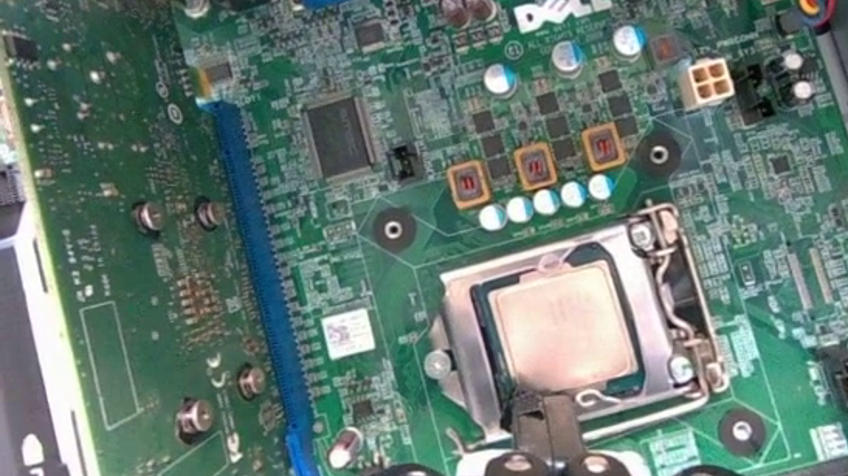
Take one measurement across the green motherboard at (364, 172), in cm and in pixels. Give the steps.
Real size: about 18.3 cm
Opposite edges: (37, 203), (843, 128)
Size in pixels = sqrt((843 - 37)^2 + (203 - 128)^2) = 809 px
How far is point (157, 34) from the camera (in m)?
0.151
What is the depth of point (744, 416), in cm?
16.1
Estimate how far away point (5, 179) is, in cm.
17.0
